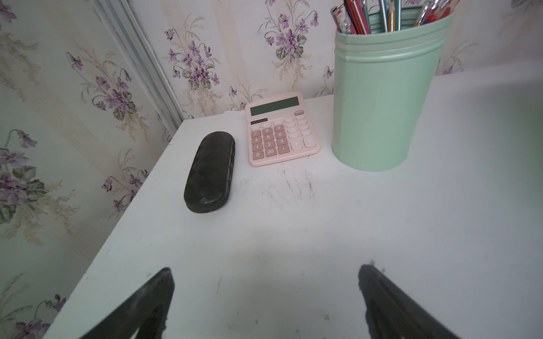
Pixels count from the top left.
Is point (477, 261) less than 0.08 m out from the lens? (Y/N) N.
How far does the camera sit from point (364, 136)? Approximately 22.9 cm.
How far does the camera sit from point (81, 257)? Approximately 28.8 cm.
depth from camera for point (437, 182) Approximately 22.9 cm.
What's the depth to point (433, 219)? Approximately 20.1 cm.
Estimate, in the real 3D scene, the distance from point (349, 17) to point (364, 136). Approximately 12.4 cm.
